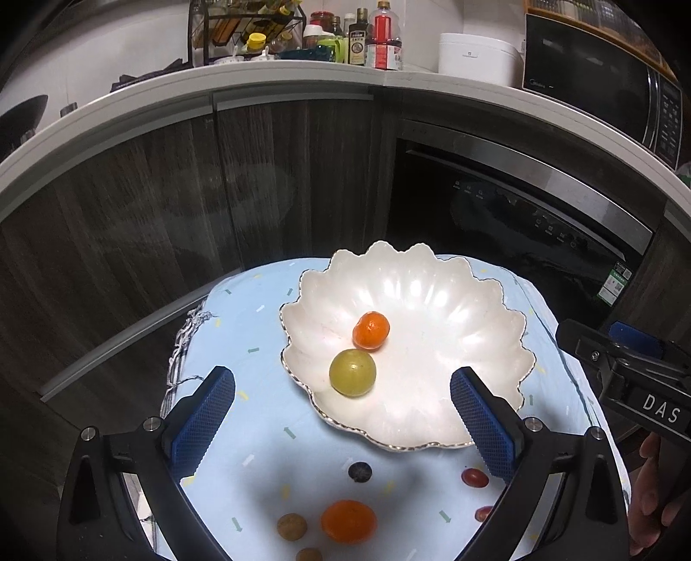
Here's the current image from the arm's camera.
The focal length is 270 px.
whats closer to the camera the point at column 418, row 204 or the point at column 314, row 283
the point at column 314, row 283

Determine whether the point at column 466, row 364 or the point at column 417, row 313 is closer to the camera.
the point at column 466, row 364

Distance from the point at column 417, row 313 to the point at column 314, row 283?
~14.7 centimetres

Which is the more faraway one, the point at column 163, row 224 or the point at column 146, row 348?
the point at column 146, row 348

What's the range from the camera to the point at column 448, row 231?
~56.8 centimetres

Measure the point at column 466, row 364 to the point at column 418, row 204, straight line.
~42.7 centimetres

